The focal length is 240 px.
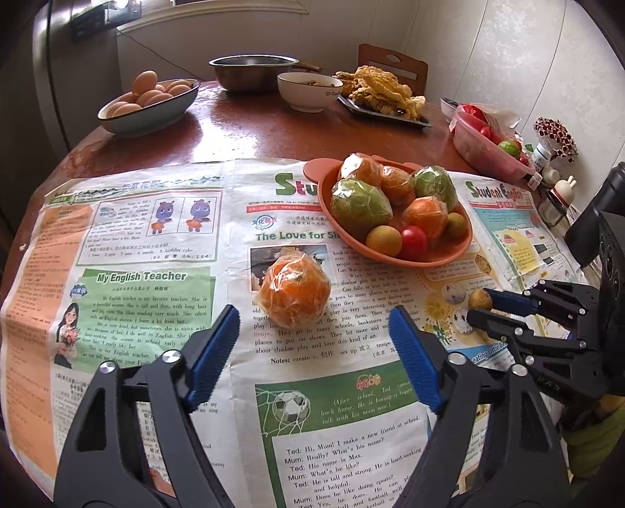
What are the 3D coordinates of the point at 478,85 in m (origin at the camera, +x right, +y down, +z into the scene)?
(0.737, -0.735, 0.687)

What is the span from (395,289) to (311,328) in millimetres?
72

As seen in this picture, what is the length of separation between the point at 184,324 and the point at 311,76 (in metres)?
0.46

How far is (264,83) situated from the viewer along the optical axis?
37.0cm

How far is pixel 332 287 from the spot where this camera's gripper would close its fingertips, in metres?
0.04

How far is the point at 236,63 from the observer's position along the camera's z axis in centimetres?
41.0

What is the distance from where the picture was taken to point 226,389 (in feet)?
0.38

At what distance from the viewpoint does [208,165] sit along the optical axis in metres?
0.22

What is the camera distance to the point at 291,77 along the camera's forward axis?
364mm

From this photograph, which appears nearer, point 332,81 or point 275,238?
point 275,238

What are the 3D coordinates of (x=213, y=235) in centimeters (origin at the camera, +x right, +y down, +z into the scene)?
(-7.8, -1.2, 17.9)

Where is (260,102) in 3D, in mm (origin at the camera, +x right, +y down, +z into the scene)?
(-96, -270, 375)

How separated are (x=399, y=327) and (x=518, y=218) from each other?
0.38 m

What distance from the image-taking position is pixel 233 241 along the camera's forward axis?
0.586 ft

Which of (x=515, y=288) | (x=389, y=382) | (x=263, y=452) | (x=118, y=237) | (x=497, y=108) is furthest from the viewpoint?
(x=497, y=108)

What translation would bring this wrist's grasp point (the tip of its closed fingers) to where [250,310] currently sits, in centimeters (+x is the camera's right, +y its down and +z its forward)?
(-3.9, 0.3, 1.7)

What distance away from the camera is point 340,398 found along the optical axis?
122 millimetres

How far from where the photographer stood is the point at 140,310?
0.13 m

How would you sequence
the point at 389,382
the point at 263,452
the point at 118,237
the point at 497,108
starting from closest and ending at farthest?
1. the point at 263,452
2. the point at 389,382
3. the point at 118,237
4. the point at 497,108

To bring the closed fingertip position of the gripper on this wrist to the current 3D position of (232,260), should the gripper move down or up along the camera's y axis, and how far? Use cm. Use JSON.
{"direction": "up", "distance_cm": 2.8}

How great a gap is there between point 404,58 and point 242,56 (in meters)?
0.93

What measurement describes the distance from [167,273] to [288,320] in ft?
0.32

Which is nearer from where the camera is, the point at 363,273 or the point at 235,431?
the point at 235,431

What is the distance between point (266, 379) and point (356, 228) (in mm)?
122

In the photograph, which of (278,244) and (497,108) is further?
(497,108)

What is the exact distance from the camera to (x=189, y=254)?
16.5cm

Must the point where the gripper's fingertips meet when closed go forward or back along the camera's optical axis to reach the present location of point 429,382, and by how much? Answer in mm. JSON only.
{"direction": "back", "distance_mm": 67}
